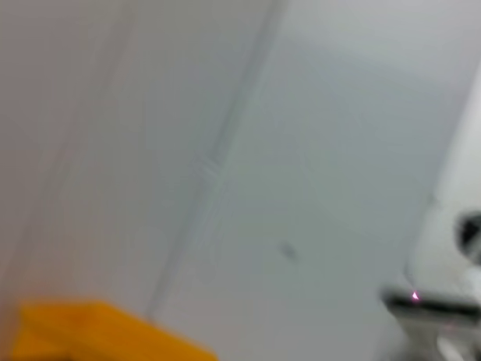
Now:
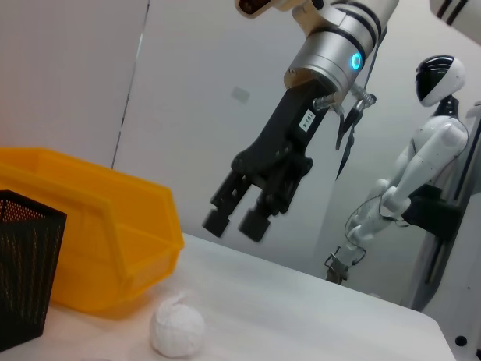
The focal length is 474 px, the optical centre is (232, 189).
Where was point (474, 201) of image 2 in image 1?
out of view
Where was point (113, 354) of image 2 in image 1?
out of view
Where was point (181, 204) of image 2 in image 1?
[224, 360]
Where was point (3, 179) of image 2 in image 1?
[70, 349]
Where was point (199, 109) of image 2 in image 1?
[251, 264]
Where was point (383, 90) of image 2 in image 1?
[427, 238]
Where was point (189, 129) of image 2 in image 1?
[240, 282]
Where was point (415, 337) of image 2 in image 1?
out of view
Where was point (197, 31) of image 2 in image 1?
[257, 192]
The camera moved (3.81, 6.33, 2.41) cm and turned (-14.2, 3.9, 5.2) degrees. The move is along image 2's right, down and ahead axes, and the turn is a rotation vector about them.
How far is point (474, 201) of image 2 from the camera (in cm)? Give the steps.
In image 1: out of view, so can't triangulate
Depth ≈ 189.5 cm
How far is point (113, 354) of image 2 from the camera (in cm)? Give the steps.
In image 1: out of view, so can't triangulate
Depth ≈ 41.4 cm
